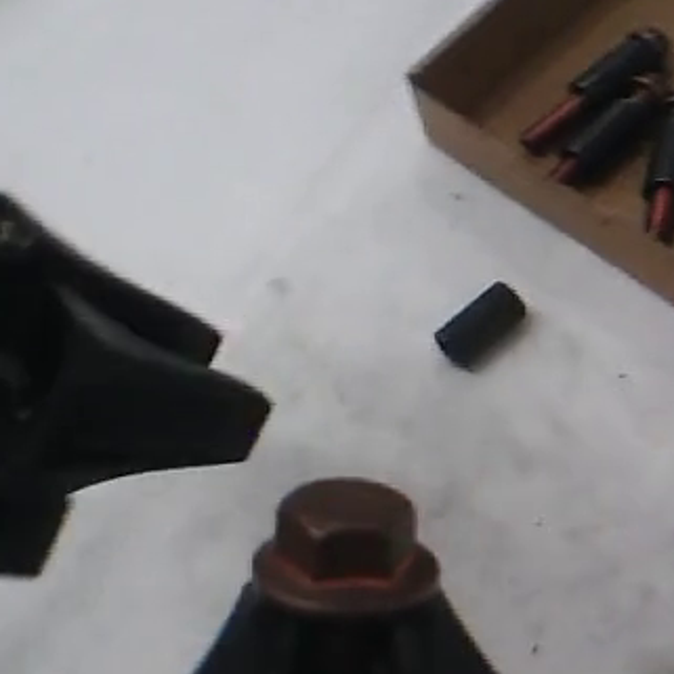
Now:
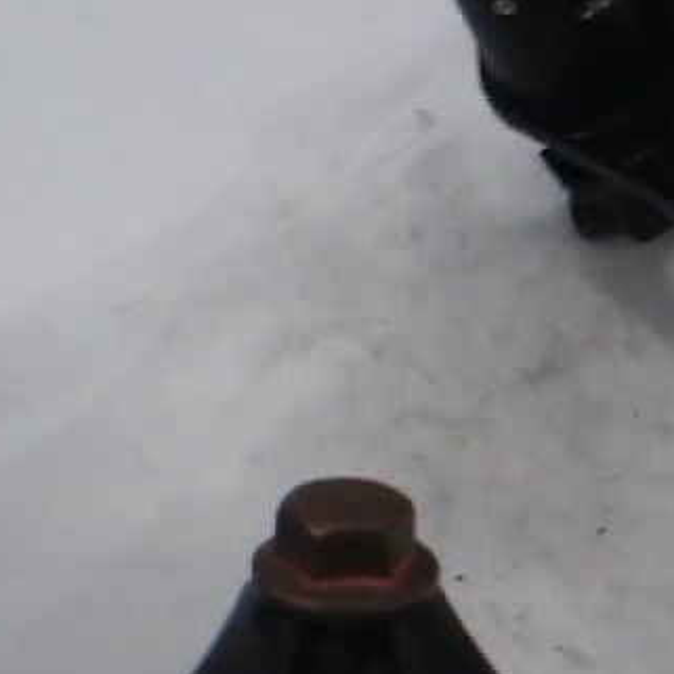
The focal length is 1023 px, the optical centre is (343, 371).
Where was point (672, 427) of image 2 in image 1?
[576, 531]
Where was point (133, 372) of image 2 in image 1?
[46, 605]
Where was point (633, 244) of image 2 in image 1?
[498, 362]
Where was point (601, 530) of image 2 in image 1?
[534, 652]
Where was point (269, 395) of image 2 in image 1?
[186, 595]
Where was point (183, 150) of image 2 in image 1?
hidden
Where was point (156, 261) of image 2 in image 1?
hidden
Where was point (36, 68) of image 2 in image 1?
out of view
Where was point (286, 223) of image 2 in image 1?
hidden
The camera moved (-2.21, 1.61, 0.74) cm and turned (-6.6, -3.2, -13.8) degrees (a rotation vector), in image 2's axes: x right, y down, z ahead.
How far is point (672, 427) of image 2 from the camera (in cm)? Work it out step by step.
Match in image 1: (576, 531)
Lens distortion: small
With the camera's turn undone = (576, 531) rotated by (6.6, 3.2, 13.8) degrees = (602, 472)
Disparity in x = 602 − 672 = -70 px
Pixels from centre = 602 − 343 = 259 px
Depth = (focal length × move right − pixels from centre × move ahead) ÷ disparity = (1023 × (-2.21) − 259 × 0.74) ÷ (-70) = (-2260.83 − 191.66) ÷ (-70) = -2452.49 ÷ (-70) = 35.0 cm
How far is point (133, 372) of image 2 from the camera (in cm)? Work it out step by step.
Match in image 1: (46, 605)
Lens distortion: small
With the camera's turn undone = (46, 605) rotated by (6.6, 3.2, 13.8) degrees = (79, 414)
Disparity in x = 79 − 133 = -54 px
Pixels from centre = 79 − 343 = -264 px
Depth = (focal length × move right − pixels from centre × move ahead) ÷ disparity = (1023 × (-2.21) − (-264) × 0.74) ÷ (-54) = (-2260.83 − (-195.36)) ÷ (-54) = -2065.47 ÷ (-54) = 38.2 cm
